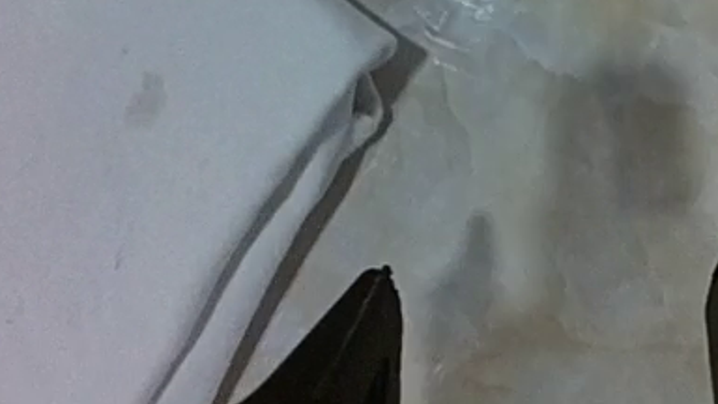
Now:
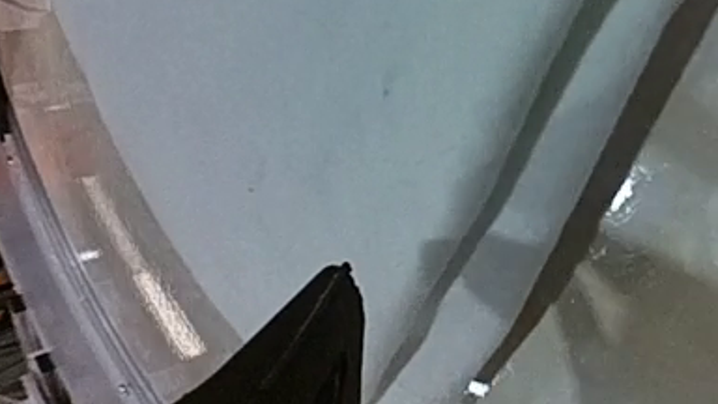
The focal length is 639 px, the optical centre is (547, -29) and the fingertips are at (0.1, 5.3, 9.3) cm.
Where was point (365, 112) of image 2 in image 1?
[102, 278]
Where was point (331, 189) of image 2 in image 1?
[78, 327]
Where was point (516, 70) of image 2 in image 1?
[207, 267]
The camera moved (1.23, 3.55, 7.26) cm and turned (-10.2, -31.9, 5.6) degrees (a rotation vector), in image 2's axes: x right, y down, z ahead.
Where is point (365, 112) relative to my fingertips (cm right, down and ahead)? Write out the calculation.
Same point in image 1: (102, 278)
Lens distortion: too large to triangulate
Depth ≈ 12.9 cm
Right of the camera ≈ -3.8 cm
Down from the camera ≈ 3.0 cm
From the fingertips = (right, down, depth) − fingertips = (-3.8, 3.0, 12.9) − (0.1, 5.3, 9.3) = (-3.9, -2.3, 3.6) cm
Between the fingers? no
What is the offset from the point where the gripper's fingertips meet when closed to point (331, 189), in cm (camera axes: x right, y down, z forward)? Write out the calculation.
Same point in image 1: (78, 327)
Lens distortion: too large to triangulate
Depth ≈ 13.5 cm
Right of the camera ≈ -4.9 cm
Down from the camera ≈ 5.0 cm
From the fingertips = (right, down, depth) − fingertips = (-4.9, 5.0, 13.5) − (0.1, 5.3, 9.3) = (-5.0, -0.3, 4.2) cm
Between the fingers? no
